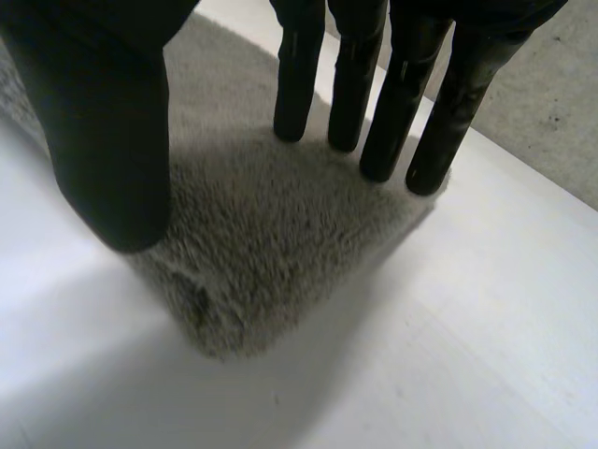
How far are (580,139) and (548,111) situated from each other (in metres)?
0.06

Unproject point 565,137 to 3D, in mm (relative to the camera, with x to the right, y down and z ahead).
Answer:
(419, -131, 566)

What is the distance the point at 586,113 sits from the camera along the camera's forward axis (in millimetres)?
545

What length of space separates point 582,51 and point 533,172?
0.592 ft

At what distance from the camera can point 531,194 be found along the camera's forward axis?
1.674ft

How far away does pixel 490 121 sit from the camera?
0.63m

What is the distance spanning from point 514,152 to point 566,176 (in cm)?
8.5

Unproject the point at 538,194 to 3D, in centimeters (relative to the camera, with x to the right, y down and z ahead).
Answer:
(34.7, -3.9, 52.1)

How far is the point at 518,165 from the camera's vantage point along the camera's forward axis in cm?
57.1

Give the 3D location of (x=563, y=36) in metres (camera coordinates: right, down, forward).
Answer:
(0.397, -0.273, 0.541)

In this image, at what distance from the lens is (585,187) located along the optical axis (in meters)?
0.56

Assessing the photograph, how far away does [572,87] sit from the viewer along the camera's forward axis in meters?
0.55

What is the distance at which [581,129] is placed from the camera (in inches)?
21.72

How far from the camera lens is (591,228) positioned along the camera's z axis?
508 mm

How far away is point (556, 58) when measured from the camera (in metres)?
0.55
